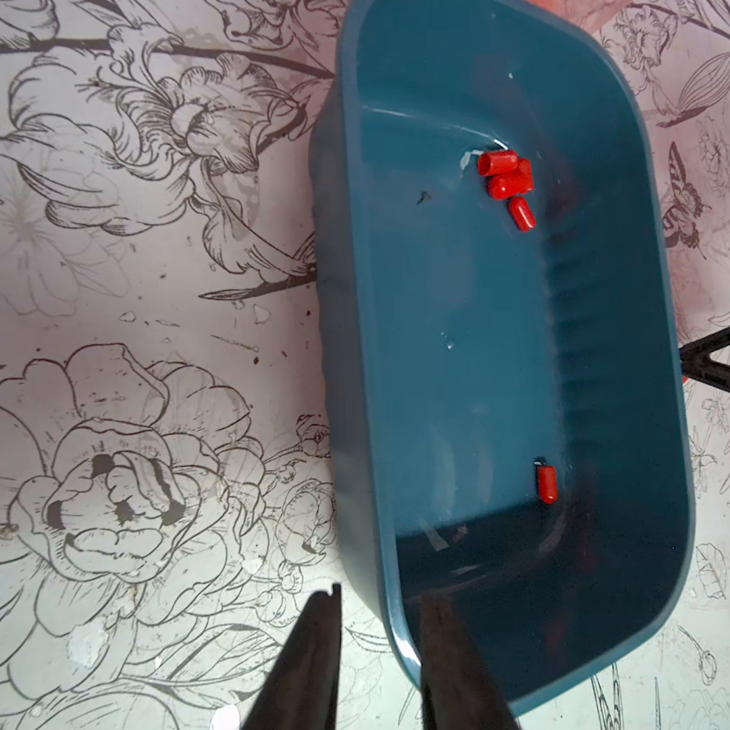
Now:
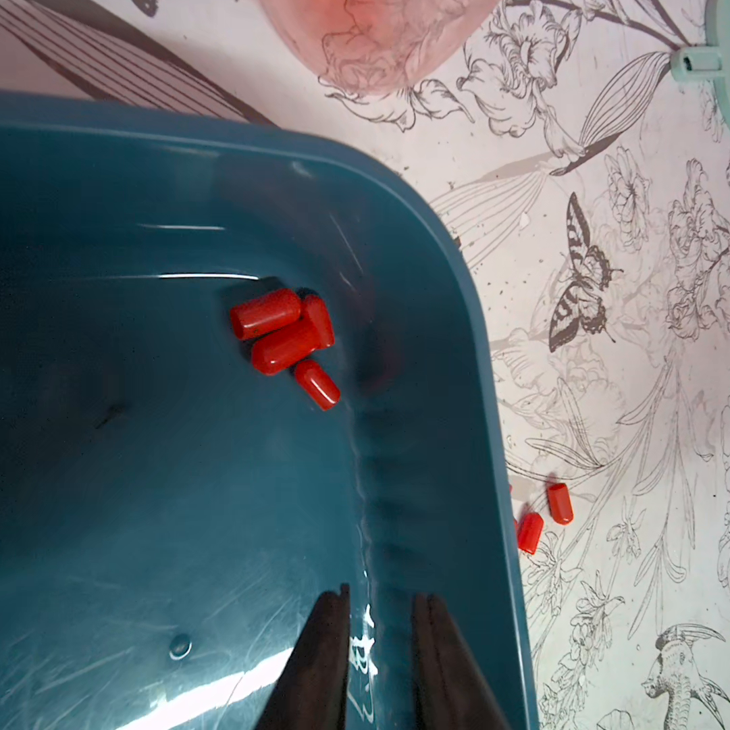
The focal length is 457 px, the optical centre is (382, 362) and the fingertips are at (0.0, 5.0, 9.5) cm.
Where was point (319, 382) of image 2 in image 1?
[524, 211]
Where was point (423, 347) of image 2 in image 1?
[601, 174]
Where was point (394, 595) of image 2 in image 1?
[570, 358]
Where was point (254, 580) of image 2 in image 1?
[490, 323]
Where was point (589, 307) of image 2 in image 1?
[686, 227]
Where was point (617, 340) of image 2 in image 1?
[707, 258]
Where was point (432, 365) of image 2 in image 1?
[613, 180]
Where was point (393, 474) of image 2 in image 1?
[571, 270]
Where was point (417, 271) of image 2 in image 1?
[606, 104]
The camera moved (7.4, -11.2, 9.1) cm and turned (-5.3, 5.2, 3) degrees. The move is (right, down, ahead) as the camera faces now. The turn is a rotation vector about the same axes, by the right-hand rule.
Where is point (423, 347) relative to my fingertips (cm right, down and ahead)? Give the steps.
In image 1: (601, 174)
Lens distortion: small
With the camera's turn undone = (601, 174) rotated by (5.3, -5.2, -3) degrees = (549, 120)
Disparity in y = 120 - 347 = -227 px
Pixels from centre = 120 - 362 = -242 px
Depth = (focal length × move down - pixels from centre × move ahead) / disparity = (457 × (-11.2) - (-242) × 9.1) / (-227) = (-5118.4 - (-2202.2)) / (-227) = -2916.2 / (-227) = 12.8 cm
Right of the camera = (x - centre x) × depth / focal length = (423 - 382) × 12.8 / 457 = 1.1 cm
Down from the camera = (y - centre y) × depth / focal length = (347 - 362) × 12.8 / 457 = -0.4 cm
Offset = (right, down, depth) - fingertips = (1.1, -0.4, 12.8) - (0.0, 5.0, 9.5) = (1.1, -5.4, 3.3) cm
Would the fingertips close on that exact spot? no
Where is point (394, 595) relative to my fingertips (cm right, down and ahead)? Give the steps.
In image 1: (570, 358)
Lens distortion: small
With the camera's turn undone = (570, 358) rotated by (5.3, -5.2, -3) degrees = (523, 308)
Disparity in y = 308 - 595 = -287 px
Pixels from centre = 308 - 362 = -54 px
Depth = (focal length × move down - pixels from centre × move ahead) / disparity = (457 × (-11.2) - (-54) × 9.1) / (-287) = (-5118.4 - (-491.4)) / (-287) = -4627 / (-287) = 16.1 cm
Right of the camera ≈ 0.4 cm
Down from the camera ≈ 7.7 cm
Offset = (right, down, depth) - fingertips = (0.4, 7.7, 16.1) - (0.0, 5.0, 9.5) = (0.4, 2.7, 6.6) cm
Would the fingertips close on that exact spot? no
